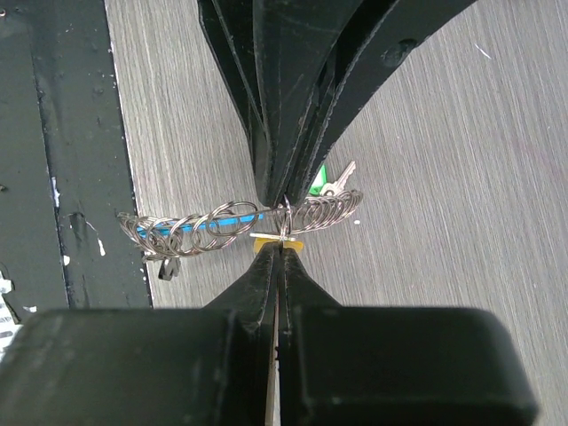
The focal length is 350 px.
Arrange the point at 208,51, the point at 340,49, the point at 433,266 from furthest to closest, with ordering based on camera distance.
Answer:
the point at 433,266 > the point at 208,51 > the point at 340,49

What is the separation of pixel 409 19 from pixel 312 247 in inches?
9.94

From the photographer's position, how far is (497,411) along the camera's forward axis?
29mm

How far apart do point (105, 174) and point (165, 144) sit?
55 mm

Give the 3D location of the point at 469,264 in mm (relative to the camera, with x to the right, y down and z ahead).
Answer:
(183, 52, 341)

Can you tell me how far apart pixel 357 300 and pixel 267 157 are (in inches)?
9.34

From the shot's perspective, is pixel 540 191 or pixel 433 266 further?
pixel 540 191

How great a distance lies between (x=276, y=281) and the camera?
0.335 feet

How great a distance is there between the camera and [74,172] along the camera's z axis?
28.3 cm

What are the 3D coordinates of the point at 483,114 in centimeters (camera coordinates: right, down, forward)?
(20.7, -10.2, 36.1)

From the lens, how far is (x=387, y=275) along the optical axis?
0.324 m

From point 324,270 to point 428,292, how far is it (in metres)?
0.106

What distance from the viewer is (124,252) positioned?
285 millimetres

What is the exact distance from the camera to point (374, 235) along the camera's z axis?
0.326m

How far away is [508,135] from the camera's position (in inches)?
14.35

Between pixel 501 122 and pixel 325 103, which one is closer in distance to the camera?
pixel 325 103

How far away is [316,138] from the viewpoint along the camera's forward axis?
106 millimetres

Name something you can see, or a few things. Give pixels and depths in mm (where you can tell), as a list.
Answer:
- green tag [318,182]
- keyring [222,222]
- keys [342,177]: 325 mm
- yellow tag [293,244]
